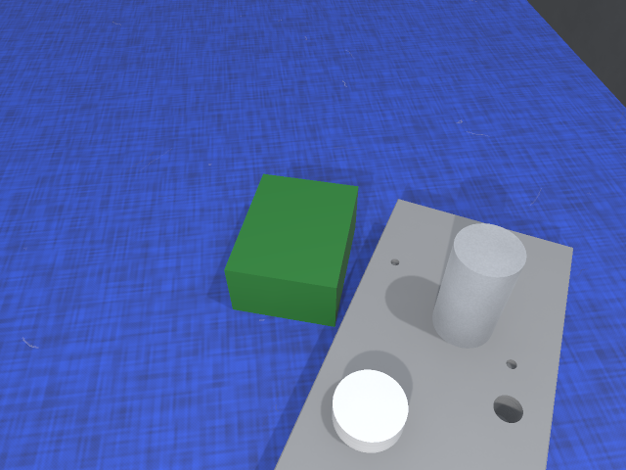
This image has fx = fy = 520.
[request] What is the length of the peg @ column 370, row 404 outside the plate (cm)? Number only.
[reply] 1.0
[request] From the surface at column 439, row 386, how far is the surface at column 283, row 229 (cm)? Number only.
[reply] 10.4
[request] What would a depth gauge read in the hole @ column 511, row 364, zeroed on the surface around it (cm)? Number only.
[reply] 0.3
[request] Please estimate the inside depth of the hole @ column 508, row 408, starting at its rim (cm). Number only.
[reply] 1.8
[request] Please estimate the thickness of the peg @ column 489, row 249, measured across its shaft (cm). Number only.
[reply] 2.6
